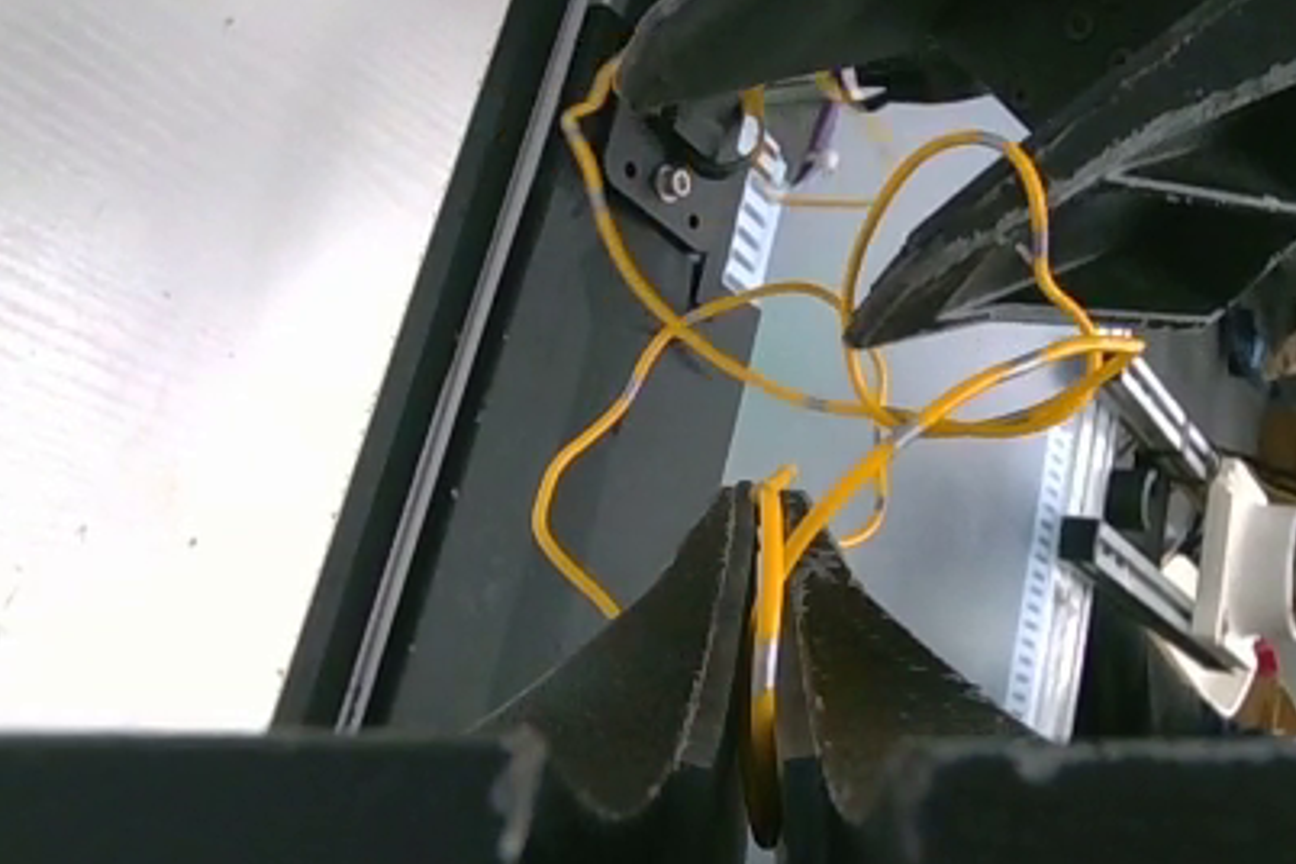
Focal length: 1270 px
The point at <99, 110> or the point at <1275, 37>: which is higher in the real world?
point at <1275, 37>

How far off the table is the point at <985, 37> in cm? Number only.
21.4

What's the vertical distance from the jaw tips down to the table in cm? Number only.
22.1

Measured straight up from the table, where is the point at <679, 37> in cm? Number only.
20.4

